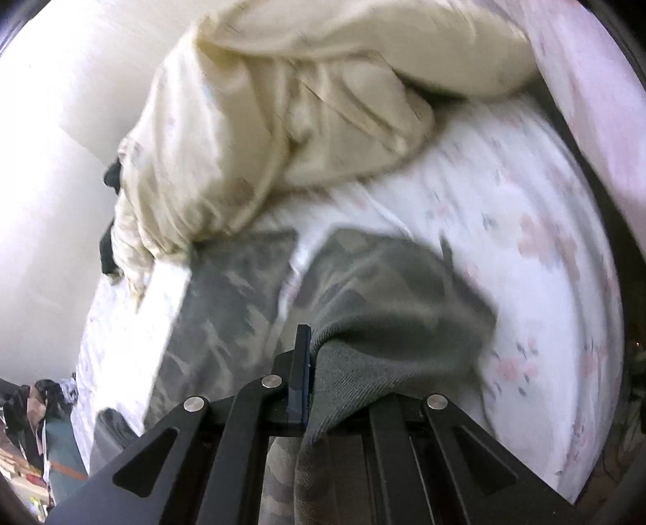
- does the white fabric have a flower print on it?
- Yes, it has a pinkish floral print.
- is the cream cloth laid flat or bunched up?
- It's bunched up in a loose heap.
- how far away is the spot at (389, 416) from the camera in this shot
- about 61 mm
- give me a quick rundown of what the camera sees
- A black two-jaw gripper is at a camouflage-patterned garment lying on white floral fabric. A cream cloth is bunched up above it, and there's pink fabric at the right edge. Some mixed clutter is visible in the lower left corner.
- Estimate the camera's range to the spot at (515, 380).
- about 151 mm
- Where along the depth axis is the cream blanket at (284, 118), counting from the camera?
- about 289 mm
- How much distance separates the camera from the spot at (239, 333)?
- about 322 mm
